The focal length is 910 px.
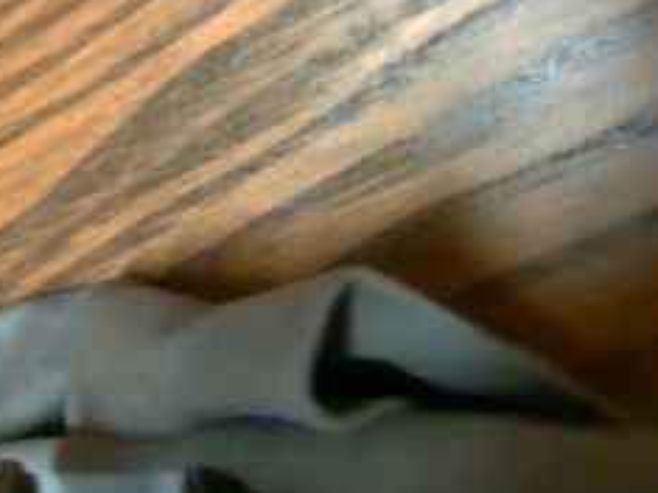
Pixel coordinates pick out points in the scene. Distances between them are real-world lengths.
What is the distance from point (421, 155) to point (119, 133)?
3.8cm

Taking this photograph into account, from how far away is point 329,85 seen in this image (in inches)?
4.03

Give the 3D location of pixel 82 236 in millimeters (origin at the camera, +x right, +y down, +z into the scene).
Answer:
(-33, -1, 119)

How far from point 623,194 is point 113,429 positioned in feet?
0.218

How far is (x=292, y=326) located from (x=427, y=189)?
0.068ft

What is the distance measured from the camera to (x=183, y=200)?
4.43 inches

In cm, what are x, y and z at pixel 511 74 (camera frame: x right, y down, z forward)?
(1.8, -1.7, 9.6)

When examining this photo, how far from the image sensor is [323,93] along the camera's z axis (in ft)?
0.338

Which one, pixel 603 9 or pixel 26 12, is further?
pixel 26 12

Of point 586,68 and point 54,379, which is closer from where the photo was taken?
point 586,68

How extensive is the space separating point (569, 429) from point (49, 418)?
0.224 ft

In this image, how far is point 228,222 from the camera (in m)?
0.111

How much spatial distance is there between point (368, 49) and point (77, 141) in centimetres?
4.1

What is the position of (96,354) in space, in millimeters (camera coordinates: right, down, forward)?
(-30, 14, 118)

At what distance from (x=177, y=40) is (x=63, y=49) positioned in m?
0.017

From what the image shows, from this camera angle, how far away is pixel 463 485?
10.1 cm

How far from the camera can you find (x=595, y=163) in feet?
0.316

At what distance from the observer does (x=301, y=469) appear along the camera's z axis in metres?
0.107

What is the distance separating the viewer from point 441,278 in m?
0.104

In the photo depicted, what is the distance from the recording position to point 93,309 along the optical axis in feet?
0.389
